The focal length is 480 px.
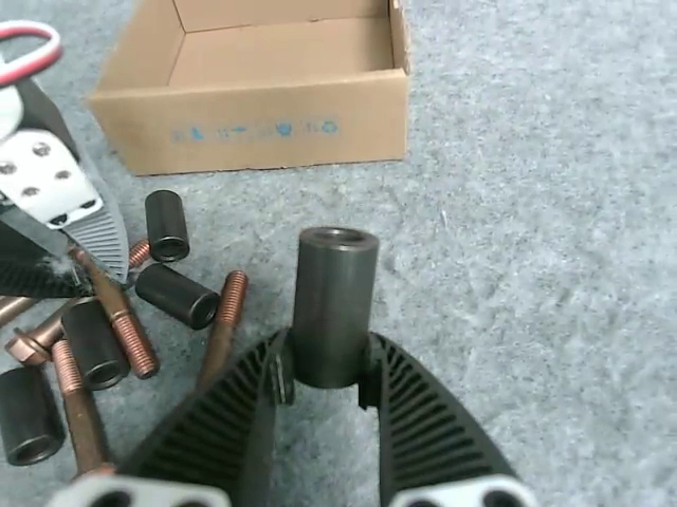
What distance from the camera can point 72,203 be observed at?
0.563 feet

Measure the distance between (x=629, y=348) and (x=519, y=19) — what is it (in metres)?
0.234

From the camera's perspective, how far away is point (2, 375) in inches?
7.29

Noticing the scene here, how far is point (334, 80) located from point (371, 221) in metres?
0.066

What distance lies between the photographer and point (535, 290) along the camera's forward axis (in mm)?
201

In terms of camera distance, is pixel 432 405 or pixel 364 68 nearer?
pixel 432 405

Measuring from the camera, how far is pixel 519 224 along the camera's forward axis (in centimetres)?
22.1

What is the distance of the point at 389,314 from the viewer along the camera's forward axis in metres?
0.200

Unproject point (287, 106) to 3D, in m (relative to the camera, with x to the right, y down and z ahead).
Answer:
(-0.029, -0.067, 0.216)

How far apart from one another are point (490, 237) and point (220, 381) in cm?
15.4

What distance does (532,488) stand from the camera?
15.9 cm

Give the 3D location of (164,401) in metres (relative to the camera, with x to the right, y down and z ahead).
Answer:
(-0.073, 0.058, 0.187)

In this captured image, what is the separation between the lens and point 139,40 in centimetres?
27.1

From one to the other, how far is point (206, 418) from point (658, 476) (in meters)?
0.152

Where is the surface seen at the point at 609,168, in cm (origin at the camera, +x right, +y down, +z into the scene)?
(12.8, -4.2, 23.6)

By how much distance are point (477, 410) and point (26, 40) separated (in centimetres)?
41.1

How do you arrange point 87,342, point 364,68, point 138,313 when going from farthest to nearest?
point 364,68
point 138,313
point 87,342

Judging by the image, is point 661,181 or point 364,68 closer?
point 661,181

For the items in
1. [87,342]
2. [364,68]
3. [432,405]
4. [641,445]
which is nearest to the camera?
[432,405]

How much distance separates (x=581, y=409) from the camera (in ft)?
0.565

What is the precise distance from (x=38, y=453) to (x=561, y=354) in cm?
19.9

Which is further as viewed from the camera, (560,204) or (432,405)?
(560,204)

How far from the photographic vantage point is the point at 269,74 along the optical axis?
303mm
